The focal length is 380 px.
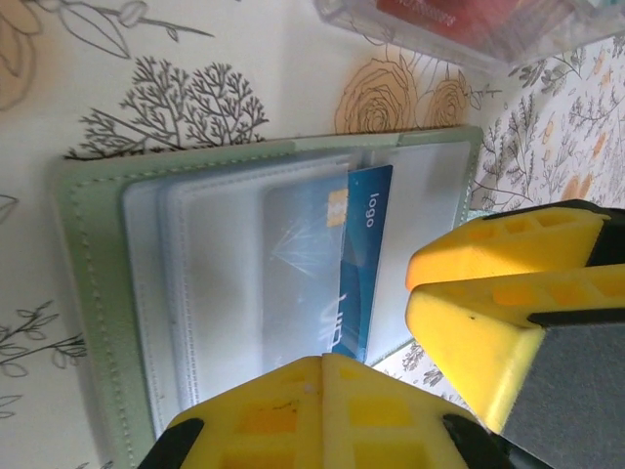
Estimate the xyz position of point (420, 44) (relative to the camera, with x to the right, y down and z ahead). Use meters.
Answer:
(0.035, -0.063, 0.126)

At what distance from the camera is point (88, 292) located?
8.4 cm

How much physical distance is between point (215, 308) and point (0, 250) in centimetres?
4.9

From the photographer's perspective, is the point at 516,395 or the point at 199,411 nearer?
the point at 199,411

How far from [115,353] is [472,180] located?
0.541 feet

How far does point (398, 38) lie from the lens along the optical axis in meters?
0.119

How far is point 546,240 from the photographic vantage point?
0.409 feet

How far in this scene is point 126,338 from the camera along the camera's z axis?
93 mm

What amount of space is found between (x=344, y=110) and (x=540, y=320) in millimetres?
78

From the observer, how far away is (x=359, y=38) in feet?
0.360

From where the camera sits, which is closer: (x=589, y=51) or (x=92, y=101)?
(x=92, y=101)

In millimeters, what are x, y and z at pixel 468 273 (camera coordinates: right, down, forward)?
(54, 13, 135)

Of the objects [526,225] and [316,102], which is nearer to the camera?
[316,102]

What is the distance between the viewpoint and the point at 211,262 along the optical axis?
0.099 meters

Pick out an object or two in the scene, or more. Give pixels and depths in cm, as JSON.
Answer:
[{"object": "card holder", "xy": [93, 312], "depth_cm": 8.6}]

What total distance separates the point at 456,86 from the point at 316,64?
74mm

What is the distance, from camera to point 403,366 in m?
0.209

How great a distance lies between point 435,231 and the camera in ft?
0.570
